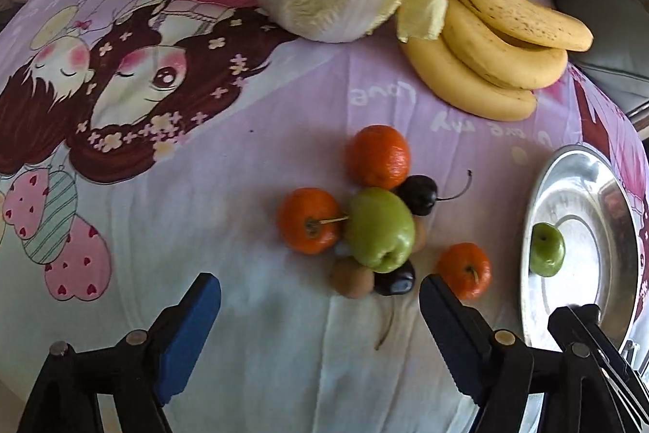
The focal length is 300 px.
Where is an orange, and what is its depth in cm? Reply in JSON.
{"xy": [377, 153], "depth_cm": 16.1}
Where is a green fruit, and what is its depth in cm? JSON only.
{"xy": [380, 231], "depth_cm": 13.7}
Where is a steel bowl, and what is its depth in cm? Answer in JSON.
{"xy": [567, 190], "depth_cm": 21.0}
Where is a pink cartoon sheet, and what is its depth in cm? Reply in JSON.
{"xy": [124, 144], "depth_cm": 17.3}
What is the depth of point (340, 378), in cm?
15.3
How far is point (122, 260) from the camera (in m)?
0.153
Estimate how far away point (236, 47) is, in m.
0.202
